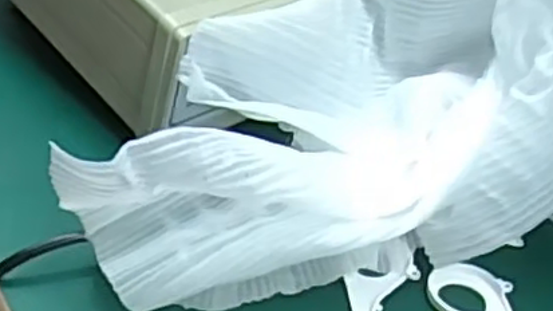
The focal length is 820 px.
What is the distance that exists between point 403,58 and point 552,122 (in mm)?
118

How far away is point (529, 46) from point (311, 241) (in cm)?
16.6

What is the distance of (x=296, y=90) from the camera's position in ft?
1.658

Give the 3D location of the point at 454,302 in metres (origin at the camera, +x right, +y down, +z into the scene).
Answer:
(0.104, 0.086, 0.485)

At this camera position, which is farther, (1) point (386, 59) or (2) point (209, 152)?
(1) point (386, 59)

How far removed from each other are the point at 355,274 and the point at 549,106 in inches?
5.58

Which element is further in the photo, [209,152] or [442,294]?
[442,294]

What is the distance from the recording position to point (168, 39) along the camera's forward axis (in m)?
0.476

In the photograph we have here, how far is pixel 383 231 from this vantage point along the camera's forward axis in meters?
0.433

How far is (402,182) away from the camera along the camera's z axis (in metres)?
0.469

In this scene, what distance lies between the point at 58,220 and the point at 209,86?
0.396ft

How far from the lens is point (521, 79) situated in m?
0.462

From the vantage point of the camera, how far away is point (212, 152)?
1.304 feet

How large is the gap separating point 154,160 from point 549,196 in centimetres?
22.8

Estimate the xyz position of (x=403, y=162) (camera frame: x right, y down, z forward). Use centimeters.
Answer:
(7.3, 0.4, 47.7)

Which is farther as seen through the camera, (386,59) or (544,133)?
(386,59)

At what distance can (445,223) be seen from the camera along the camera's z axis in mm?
477

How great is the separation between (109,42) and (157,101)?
5.5 cm

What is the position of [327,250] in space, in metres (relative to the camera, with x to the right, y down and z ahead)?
(0.026, 0.048, 0.424)

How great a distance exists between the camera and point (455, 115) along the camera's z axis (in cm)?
47.9

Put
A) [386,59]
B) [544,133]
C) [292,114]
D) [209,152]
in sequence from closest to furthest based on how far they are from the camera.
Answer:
1. [209,152]
2. [544,133]
3. [292,114]
4. [386,59]

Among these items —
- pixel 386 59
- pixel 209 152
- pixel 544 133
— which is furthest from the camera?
pixel 386 59

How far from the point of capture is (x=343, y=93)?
512 millimetres
